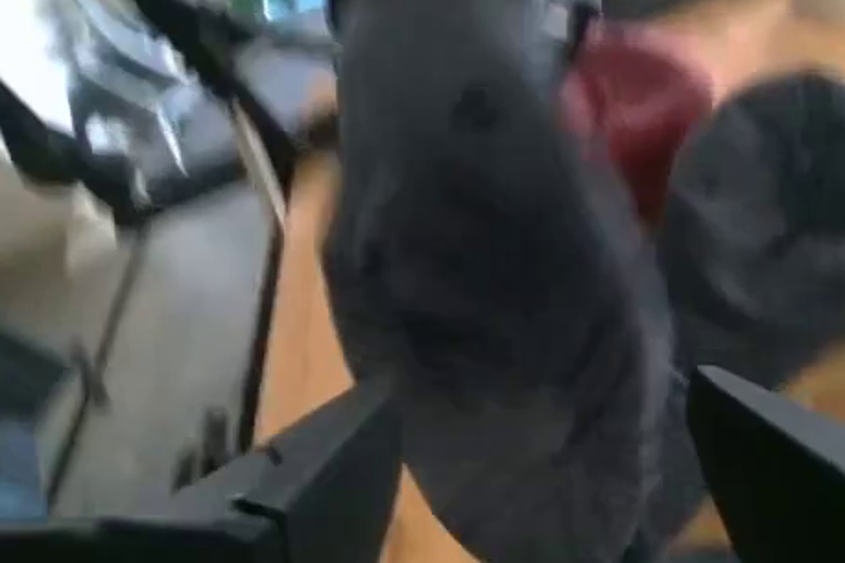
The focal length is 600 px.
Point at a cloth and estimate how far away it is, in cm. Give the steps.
Pixel: (796, 220)
Edges: (769, 79), (813, 360)
Size in the image = √((813 - 769)² + (360 - 79)²) = 284 px
Actual size ≈ 19.2 cm
Distance = focal length · actual size / size in the image = 600 · 19.2 / 284 = 40.6 cm
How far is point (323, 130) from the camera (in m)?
0.775
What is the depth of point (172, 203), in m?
0.828
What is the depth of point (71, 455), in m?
2.028
